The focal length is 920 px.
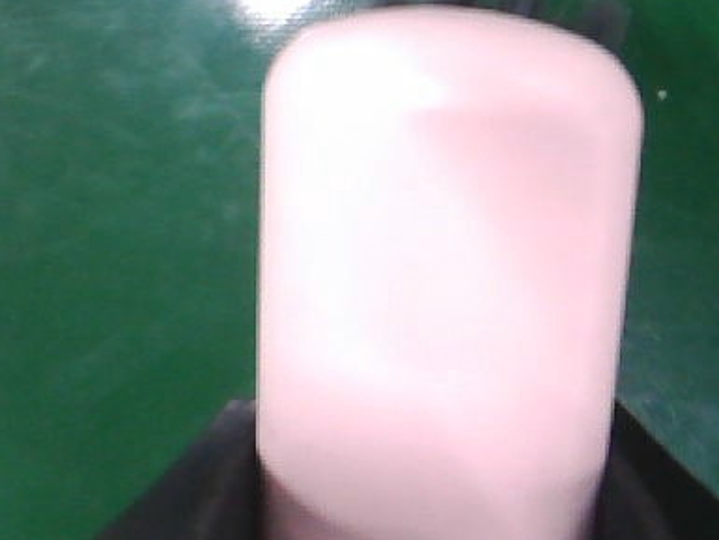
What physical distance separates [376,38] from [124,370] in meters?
0.130

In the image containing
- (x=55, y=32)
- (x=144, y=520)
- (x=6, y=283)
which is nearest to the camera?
(x=144, y=520)

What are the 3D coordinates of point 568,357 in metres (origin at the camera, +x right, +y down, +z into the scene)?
(0.022, 0.009, 0.097)

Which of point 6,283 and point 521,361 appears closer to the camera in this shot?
point 521,361

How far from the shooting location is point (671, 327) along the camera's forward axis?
17.8 centimetres

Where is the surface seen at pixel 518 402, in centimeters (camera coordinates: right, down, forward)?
(1.6, 1.4, 9.6)

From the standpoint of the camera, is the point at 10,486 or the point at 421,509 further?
the point at 10,486

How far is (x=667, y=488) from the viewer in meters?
0.094

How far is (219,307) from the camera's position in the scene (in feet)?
0.636

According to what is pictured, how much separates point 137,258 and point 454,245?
11.5 cm

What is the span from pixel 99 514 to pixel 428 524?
145 mm

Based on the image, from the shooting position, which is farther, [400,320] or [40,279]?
[40,279]

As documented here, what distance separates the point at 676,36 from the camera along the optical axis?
159mm

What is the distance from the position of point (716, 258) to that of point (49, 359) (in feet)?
0.458

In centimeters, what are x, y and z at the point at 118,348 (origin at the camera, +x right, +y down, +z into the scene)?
(-5.1, 1.7, 20.1)

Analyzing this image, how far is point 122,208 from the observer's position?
0.623 feet

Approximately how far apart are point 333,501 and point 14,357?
13.7 cm

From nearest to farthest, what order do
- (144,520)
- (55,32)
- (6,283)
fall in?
(144,520)
(55,32)
(6,283)

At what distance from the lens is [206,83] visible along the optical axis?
6.98 inches

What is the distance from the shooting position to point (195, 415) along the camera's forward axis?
0.204 metres

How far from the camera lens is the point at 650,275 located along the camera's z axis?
17.5 centimetres

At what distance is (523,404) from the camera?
0.096 m

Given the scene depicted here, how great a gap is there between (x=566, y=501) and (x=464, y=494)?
0.040ft
